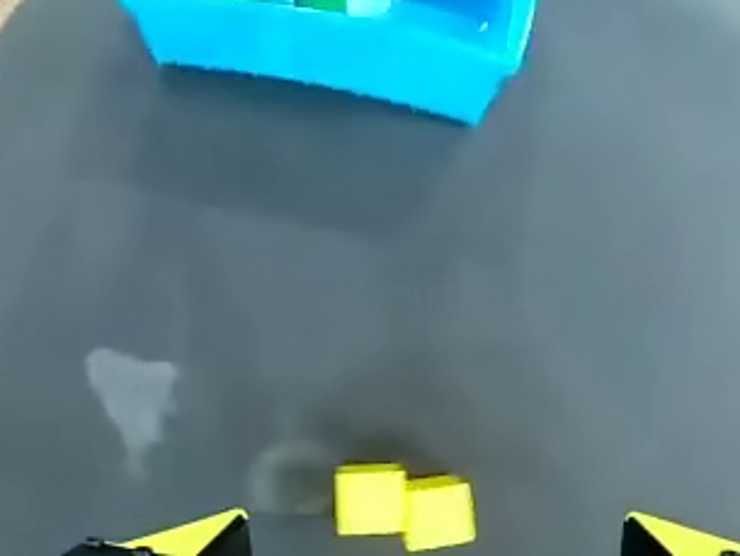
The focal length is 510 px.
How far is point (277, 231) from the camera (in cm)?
27.0
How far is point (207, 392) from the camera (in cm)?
25.2
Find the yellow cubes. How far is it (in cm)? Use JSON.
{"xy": [370, 498], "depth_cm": 23.0}
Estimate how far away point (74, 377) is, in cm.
23.8
